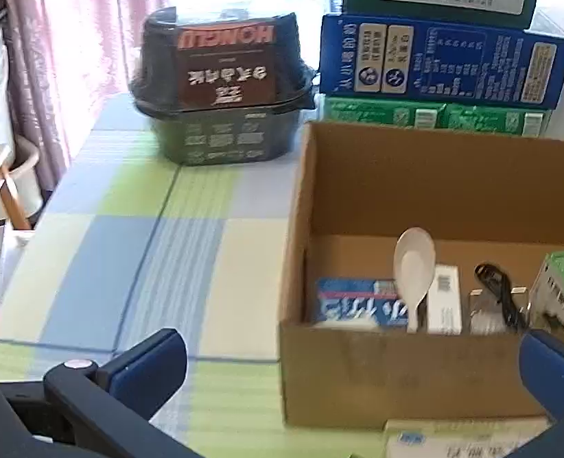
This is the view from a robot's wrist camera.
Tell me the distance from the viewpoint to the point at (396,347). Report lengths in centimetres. It's 27.1 cm away.
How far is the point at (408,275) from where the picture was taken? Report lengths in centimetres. The depth is 40.6 cm.
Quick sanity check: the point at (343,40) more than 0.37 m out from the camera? Yep.
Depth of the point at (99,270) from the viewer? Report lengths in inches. About 18.6 in from the camera.
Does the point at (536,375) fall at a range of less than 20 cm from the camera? Yep.
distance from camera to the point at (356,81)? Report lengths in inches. Approximately 20.3 in.
